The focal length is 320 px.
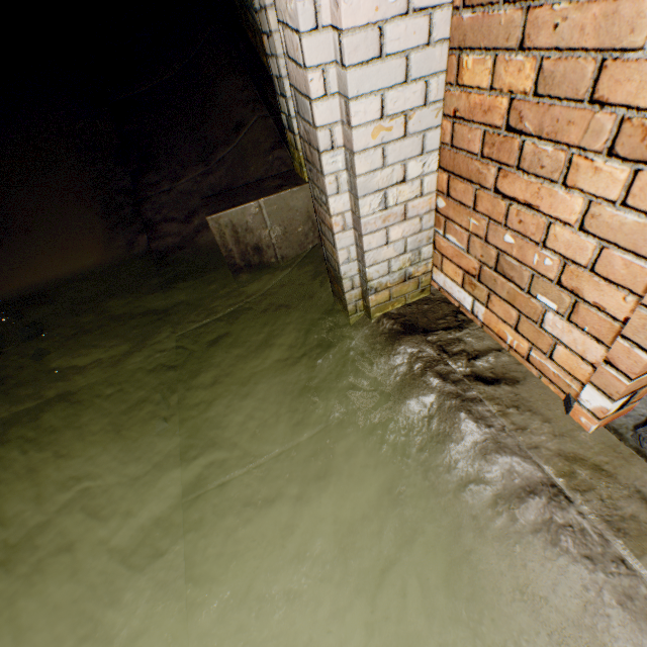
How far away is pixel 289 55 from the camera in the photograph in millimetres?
1096

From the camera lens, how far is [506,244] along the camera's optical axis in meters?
1.18

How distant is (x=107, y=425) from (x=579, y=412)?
2.53 meters

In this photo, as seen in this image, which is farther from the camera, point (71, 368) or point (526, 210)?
point (71, 368)

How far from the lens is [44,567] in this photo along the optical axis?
1.57 meters

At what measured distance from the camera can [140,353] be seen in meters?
2.51

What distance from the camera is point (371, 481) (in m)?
1.33

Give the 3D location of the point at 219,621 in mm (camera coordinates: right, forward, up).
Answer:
(-386, 1205, -1109)

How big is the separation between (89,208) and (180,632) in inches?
130

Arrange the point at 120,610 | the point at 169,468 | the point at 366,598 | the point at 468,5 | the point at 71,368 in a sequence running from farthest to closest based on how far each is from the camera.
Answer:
1. the point at 71,368
2. the point at 169,468
3. the point at 120,610
4. the point at 366,598
5. the point at 468,5

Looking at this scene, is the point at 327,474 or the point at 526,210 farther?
the point at 327,474

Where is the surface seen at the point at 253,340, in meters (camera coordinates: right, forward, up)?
(-0.47, 2.19, -0.11)

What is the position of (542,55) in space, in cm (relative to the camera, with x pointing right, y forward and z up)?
(56, 83, 69)

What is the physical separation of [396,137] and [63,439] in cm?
259

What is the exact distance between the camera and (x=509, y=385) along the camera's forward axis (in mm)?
1289

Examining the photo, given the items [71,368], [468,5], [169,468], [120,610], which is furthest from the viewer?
[71,368]

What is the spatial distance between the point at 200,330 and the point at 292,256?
2.90 feet

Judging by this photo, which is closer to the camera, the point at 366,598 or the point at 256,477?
the point at 366,598

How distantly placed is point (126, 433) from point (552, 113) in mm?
2529

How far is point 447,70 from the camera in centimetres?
113

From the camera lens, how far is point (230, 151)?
291 centimetres

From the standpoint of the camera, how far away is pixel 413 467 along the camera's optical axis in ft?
4.17

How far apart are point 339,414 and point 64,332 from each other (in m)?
2.40
